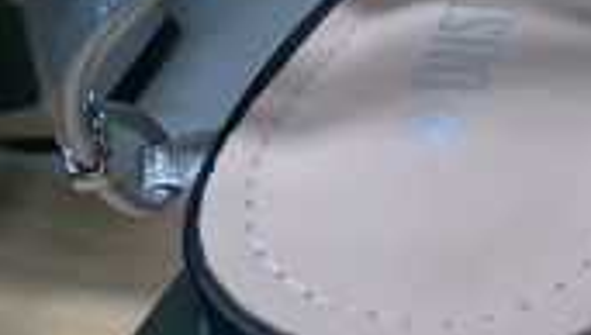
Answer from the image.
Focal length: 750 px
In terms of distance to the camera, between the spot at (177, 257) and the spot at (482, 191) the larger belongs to the spot at (177, 257).
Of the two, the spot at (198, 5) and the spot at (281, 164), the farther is the spot at (198, 5).
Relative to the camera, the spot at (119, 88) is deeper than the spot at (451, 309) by 150 millimetres.
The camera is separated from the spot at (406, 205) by 78 millimetres.
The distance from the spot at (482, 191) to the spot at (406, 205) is 8 millimetres.
